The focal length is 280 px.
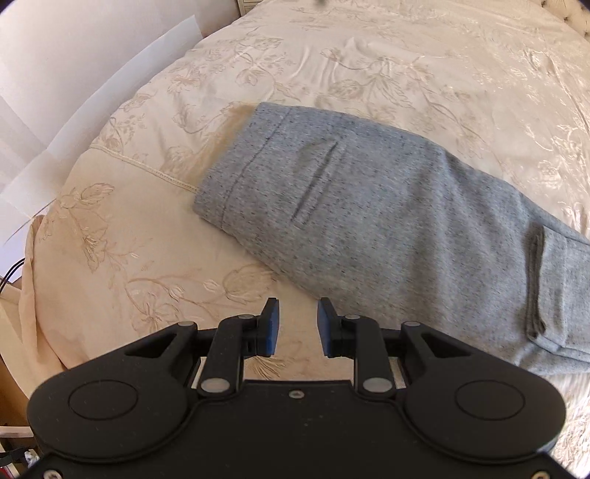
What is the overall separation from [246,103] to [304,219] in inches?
8.21

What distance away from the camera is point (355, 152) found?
26.4 centimetres

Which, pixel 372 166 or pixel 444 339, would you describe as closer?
pixel 444 339

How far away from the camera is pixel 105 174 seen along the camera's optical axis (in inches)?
12.45

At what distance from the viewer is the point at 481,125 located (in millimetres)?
301

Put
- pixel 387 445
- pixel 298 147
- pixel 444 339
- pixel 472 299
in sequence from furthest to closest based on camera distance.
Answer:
pixel 298 147 > pixel 472 299 > pixel 444 339 > pixel 387 445

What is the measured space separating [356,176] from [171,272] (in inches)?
8.09

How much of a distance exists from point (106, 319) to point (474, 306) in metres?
0.381

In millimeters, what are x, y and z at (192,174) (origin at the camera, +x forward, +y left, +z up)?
(303, 125, 80)

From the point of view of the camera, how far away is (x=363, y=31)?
40.6 centimetres

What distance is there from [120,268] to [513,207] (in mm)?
458

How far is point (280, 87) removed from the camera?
0.345 metres

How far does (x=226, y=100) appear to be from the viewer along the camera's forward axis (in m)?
0.342

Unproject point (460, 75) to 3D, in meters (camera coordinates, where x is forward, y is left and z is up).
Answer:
(0.350, -0.283, 0.289)

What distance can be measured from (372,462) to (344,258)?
0.198 meters

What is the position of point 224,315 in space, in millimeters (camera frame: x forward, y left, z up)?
(237, 66, -67)

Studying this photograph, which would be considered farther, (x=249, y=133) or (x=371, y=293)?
(x=249, y=133)

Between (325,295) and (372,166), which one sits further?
(372,166)

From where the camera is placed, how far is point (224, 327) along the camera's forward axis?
9.0cm

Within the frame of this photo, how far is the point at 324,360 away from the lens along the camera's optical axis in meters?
0.216

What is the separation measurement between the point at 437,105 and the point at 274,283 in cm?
32.8

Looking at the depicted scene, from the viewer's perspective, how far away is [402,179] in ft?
0.846

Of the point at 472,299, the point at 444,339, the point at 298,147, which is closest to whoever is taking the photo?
the point at 444,339
